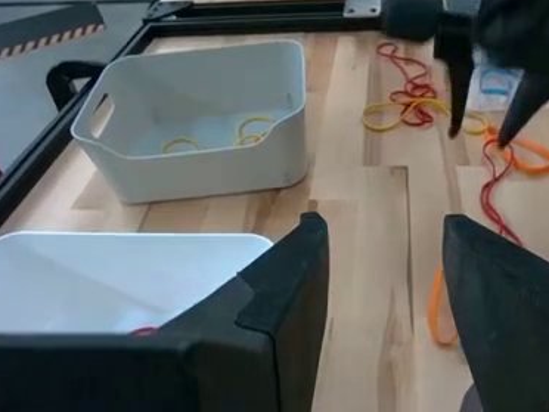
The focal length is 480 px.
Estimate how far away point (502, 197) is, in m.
0.407
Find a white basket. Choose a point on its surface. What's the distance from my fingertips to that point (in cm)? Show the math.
Where the fingertips would meet: pixel (388, 234), depth ≈ 11.0 cm
White basket: pixel (186, 93), depth ≈ 50.6 cm
Forward = object depth − fingertip depth = 50.6 − 11.0 = 39.6 cm
Right of the fingertips ≈ -17.6 cm
Down from the fingertips ≈ -7.9 cm
Total distance = √(forward² + right² + down²) = √(39.6² + (-17.6)² + (-7.9)²) = 44.0 cm
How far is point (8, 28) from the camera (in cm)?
285.9
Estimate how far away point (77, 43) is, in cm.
265.0
